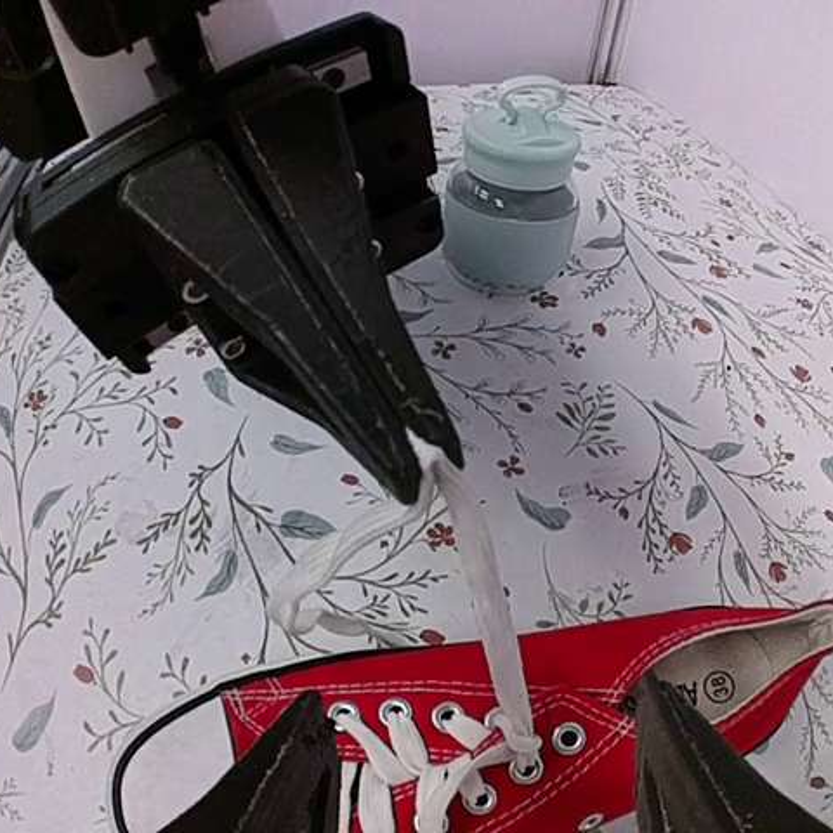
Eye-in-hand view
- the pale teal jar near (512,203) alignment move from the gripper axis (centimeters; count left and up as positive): (-1.9, 5.8)
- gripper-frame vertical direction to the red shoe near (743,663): down
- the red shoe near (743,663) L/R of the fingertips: right
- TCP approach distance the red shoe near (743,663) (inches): 3.0
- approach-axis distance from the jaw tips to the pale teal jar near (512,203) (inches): 10.5
